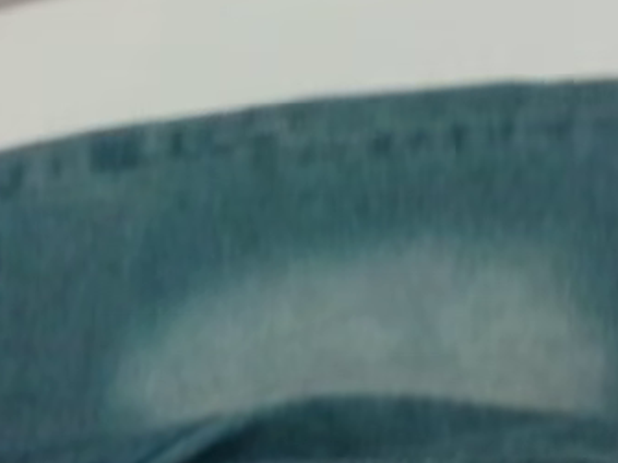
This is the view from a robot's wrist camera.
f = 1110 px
Along the camera's depth axis, how much farther is pixel <240, 21> than pixel <349, 399>? Answer in a sentence. I'd say 0.164 metres.
